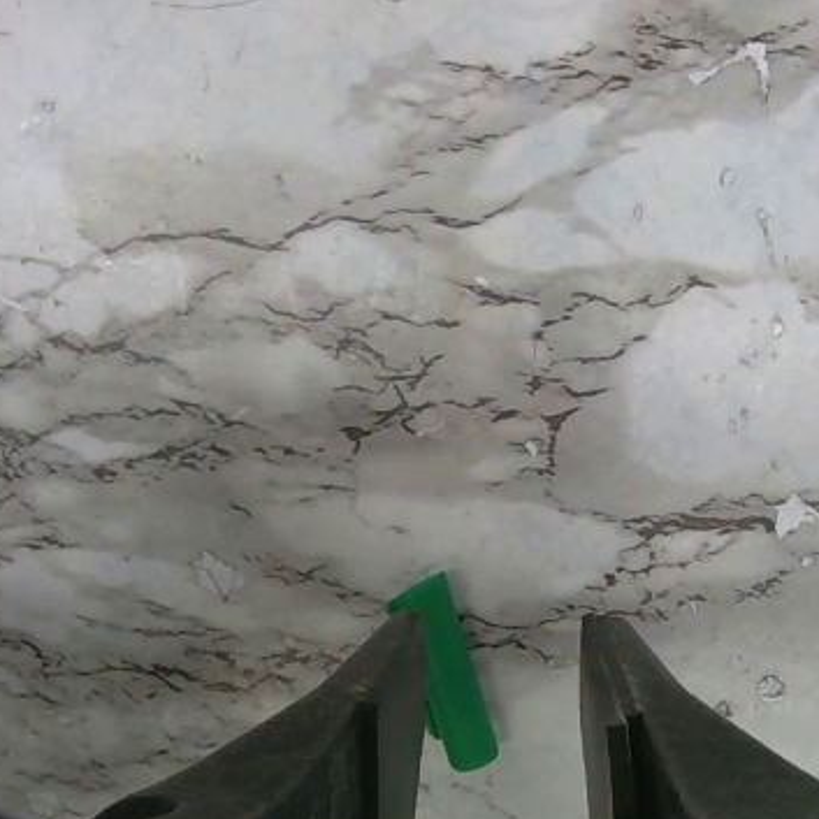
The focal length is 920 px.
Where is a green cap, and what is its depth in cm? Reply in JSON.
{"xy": [448, 680], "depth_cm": 18.9}
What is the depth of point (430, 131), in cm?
18.0
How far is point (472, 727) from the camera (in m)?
0.19
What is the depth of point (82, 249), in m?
0.18
